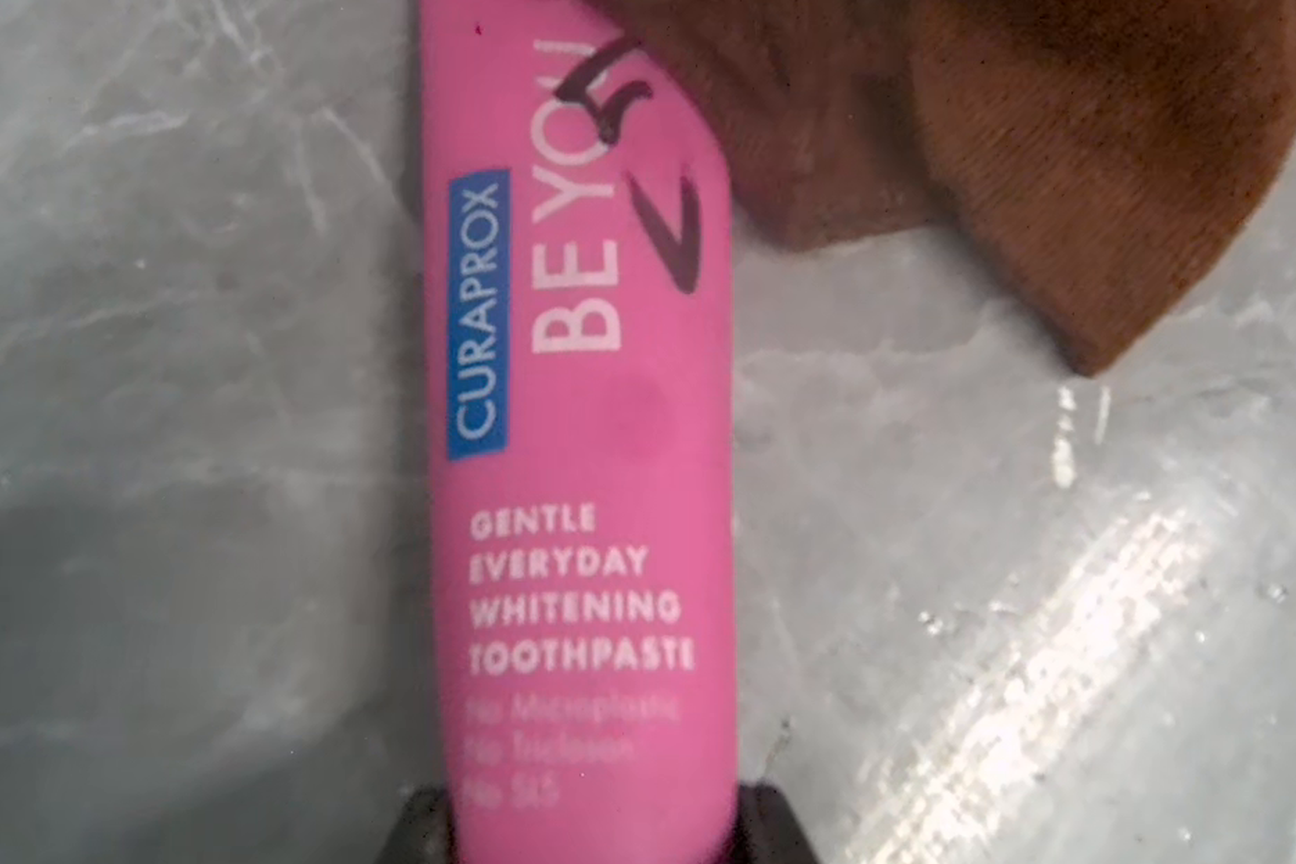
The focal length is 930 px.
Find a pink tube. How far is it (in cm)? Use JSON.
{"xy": [578, 194], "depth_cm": 10.6}
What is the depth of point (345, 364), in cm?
12.2
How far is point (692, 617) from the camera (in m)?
0.095
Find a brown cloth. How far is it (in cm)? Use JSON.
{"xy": [1040, 63], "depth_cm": 12.4}
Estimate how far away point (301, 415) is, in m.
0.120
